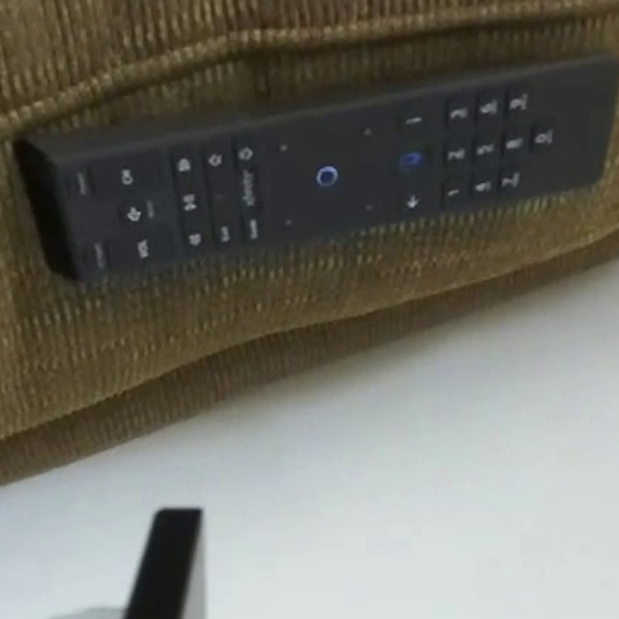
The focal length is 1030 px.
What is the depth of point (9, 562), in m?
0.43
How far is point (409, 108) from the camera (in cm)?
30.8
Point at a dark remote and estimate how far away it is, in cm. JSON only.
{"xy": [160, 193], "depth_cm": 30.1}
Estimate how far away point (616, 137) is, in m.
0.36
